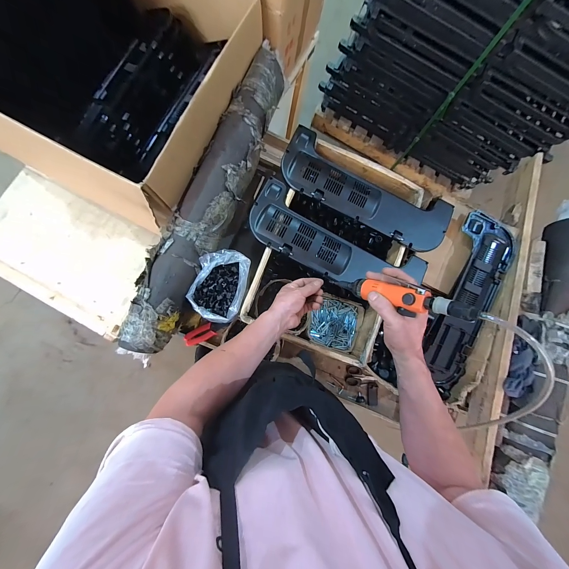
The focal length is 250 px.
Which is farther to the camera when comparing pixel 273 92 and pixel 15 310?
pixel 15 310

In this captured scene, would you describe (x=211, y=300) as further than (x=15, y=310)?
No

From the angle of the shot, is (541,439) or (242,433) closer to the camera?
(242,433)

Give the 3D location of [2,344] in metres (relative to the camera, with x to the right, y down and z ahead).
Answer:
(-1.528, 0.323, 1.344)

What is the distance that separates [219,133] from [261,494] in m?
0.722

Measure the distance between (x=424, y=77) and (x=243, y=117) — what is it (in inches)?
38.19

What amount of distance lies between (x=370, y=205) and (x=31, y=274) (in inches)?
39.59

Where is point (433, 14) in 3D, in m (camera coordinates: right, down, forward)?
(0.537, -0.973, 0.895)

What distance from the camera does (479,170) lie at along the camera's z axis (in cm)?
143.0

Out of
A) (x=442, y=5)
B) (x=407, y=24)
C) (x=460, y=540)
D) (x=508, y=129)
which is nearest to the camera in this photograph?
(x=460, y=540)

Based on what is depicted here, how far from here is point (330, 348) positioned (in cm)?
72.0

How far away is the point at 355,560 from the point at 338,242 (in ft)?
1.830

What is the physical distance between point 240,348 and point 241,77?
690 millimetres

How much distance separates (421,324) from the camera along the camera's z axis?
1.386 feet

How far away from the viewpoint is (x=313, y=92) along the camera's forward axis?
2.015m

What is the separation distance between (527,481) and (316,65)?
2.568m

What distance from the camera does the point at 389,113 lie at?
143.5 centimetres

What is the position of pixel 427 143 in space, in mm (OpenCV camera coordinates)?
(892, -876, 1544)

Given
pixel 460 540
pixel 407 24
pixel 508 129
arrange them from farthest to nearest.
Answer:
pixel 508 129 > pixel 407 24 > pixel 460 540

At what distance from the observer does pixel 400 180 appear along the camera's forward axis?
0.674 meters

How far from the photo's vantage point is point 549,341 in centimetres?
69.0

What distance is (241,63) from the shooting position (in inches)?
24.85

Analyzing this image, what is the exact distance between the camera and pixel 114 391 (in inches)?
55.16
